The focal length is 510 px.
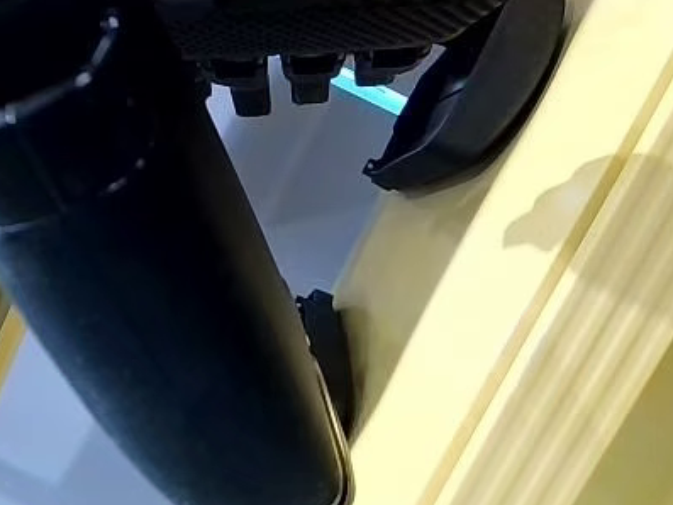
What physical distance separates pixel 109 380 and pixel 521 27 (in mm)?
202

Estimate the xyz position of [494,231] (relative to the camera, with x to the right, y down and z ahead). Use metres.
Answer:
(0.055, -0.008, 0.193)

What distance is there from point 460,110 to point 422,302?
8.1 centimetres

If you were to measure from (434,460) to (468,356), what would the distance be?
0.105ft

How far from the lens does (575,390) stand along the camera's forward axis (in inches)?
5.68

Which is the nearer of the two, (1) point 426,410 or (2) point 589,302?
(2) point 589,302

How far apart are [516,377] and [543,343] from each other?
0.44 inches

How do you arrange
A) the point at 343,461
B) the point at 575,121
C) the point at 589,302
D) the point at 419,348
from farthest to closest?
1. the point at 419,348
2. the point at 575,121
3. the point at 589,302
4. the point at 343,461

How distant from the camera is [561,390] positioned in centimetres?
14.4

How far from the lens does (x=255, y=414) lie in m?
0.07

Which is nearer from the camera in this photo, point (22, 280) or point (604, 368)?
point (22, 280)

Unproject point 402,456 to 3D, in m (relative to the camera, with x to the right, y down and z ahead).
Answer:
(0.021, 0.067, 0.176)

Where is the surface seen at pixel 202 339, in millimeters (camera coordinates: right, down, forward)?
(-17, 11, 65)

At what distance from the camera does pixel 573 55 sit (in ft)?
0.66

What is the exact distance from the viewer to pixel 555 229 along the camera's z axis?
15.3 cm

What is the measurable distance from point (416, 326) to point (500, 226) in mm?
58

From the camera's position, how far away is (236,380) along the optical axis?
69 millimetres

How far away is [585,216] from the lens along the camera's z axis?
146 millimetres

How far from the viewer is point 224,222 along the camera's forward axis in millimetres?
62

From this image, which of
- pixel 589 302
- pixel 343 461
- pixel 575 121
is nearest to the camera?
pixel 343 461

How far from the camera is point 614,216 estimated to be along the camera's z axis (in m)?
0.14

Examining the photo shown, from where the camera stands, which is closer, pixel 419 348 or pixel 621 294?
pixel 621 294

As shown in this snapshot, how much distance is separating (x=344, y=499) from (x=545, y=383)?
2.87 inches
